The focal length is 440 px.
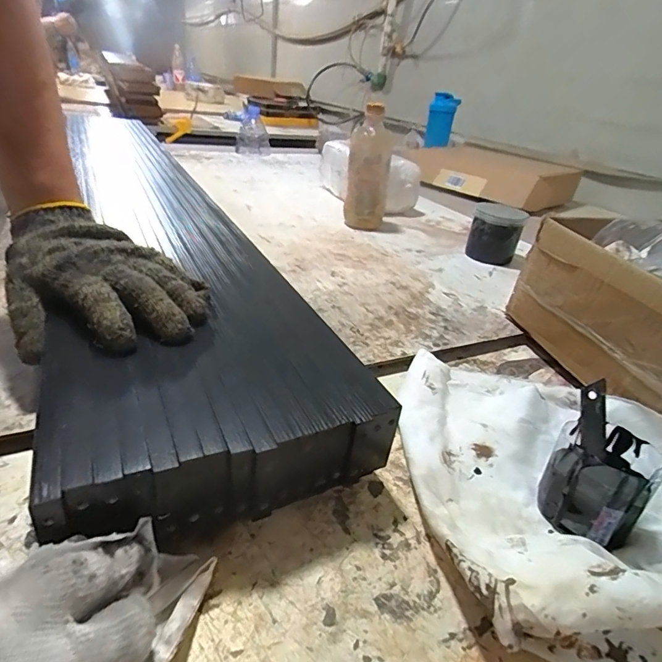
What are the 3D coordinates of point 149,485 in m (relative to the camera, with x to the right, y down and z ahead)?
(-0.087, 0.074, 0.209)

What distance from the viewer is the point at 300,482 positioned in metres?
0.26

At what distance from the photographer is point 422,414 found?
1.171 feet

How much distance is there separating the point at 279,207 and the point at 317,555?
751mm

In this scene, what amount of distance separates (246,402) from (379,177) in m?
0.52

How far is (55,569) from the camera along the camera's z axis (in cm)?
16.5

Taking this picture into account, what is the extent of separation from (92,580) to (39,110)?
0.34 m

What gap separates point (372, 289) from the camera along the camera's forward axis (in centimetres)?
57.1

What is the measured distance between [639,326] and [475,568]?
276mm

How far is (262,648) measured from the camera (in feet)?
0.69

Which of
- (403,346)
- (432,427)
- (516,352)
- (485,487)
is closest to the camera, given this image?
(485,487)

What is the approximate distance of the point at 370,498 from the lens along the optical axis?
0.964 ft

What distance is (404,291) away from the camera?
572 mm

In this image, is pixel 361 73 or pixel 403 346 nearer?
pixel 403 346

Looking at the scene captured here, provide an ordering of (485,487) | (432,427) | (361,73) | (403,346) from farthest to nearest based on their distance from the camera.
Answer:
(361,73)
(403,346)
(432,427)
(485,487)

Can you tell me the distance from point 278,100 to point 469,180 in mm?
1885

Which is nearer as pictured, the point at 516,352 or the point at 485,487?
the point at 485,487

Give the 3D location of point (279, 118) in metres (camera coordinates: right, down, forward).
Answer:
(-0.295, -1.217, 2.491)

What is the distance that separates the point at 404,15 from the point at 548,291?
213.6 centimetres

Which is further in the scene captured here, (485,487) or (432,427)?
(432,427)

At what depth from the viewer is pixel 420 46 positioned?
1.98 metres

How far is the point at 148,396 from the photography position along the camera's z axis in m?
0.25

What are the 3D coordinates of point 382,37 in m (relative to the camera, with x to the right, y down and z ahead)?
(0.262, -1.491, 2.211)
